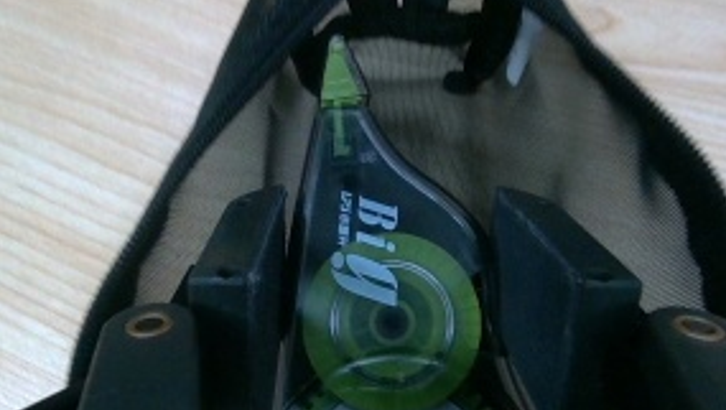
Is the surface at (380,108) less than 10 cm from the camera? Yes or no?
=> no
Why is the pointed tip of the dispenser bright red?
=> It isn't red; the tip is green.
For my depth test, please say which of the surface at (508,14) and the surface at (334,138) is the farther object.
=> the surface at (508,14)
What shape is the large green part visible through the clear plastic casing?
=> Round, like a disc
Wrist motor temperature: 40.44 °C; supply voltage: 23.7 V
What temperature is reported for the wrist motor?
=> The wrist motor temperature is 40.44 °C.
What is the distance between the camera and the correction tape dispenser at (393,324)? Roughly is fine.
=> about 8 cm
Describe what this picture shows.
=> A clear correction tape dispenser with green parts sits between two black gripper jaws, inside an open dark zippered pouch on a light wood-grain surface.
